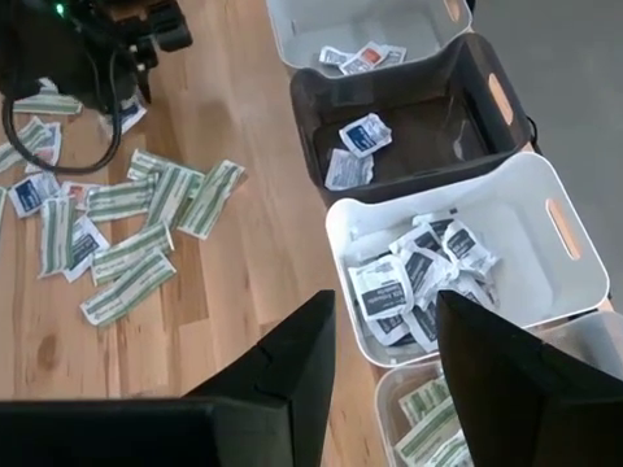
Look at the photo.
**Question:** Given the wrist camera frame, should the end effector be moved up or down to point directly at the dark bin at (x=449, y=117)?
**Answer:** up

**Question:** What about the white bin at (x=552, y=222), within 50 cm of the jaw tips?
**Answer:** yep

**Question:** Test item: indicate whether the dark bin at (x=449, y=117) is located left or right of the gripper.
**Answer:** right

**Question:** Determine the axial distance between the fingertips and the dark bin at (x=449, y=117). Use centimetres. Just the number.
**Answer:** 38.1

